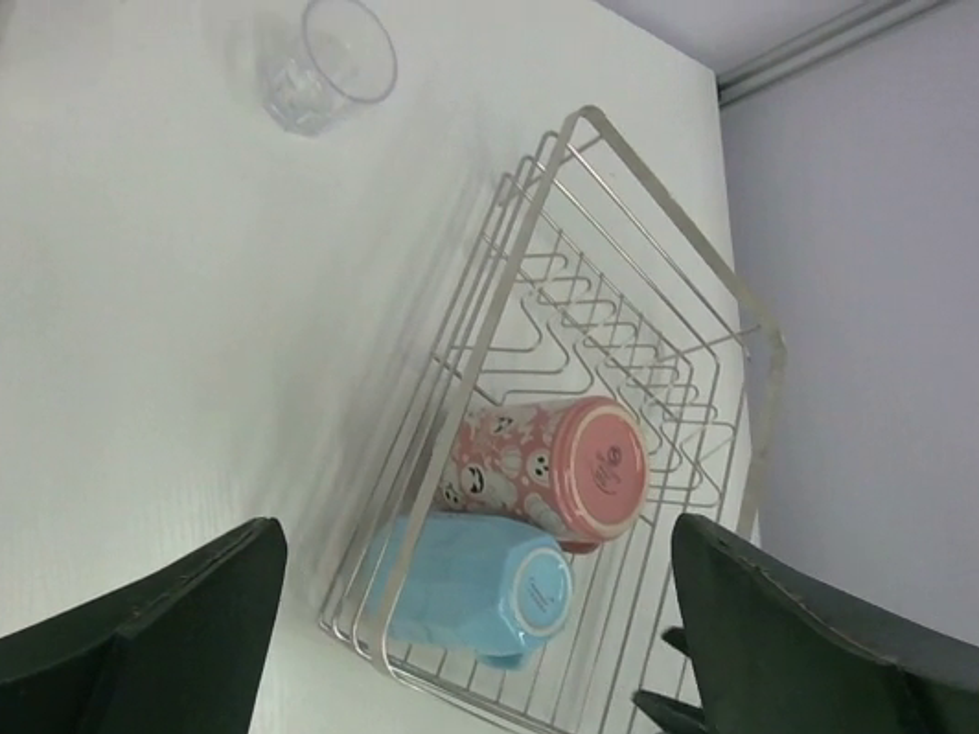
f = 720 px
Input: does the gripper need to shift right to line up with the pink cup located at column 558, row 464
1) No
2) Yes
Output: 2
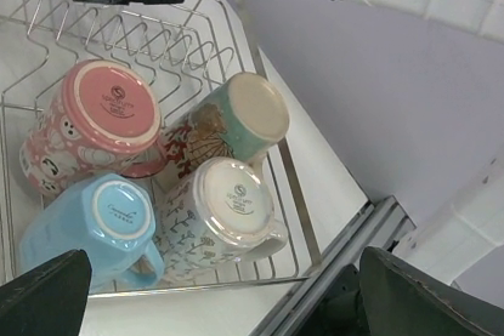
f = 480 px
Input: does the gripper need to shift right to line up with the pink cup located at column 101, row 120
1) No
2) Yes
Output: 1
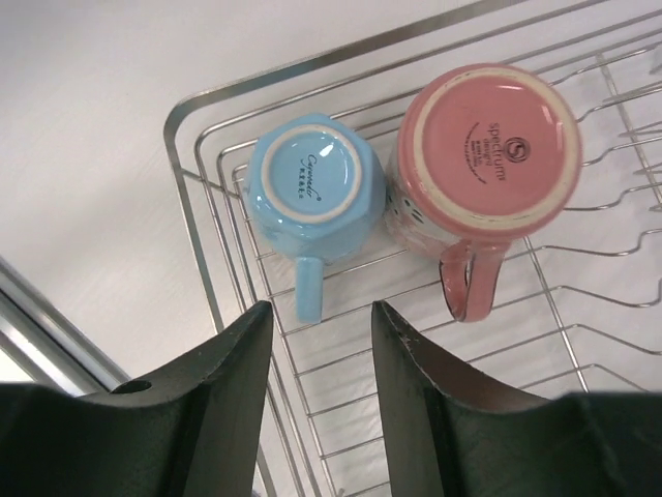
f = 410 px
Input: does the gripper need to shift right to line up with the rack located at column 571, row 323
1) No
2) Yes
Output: 2
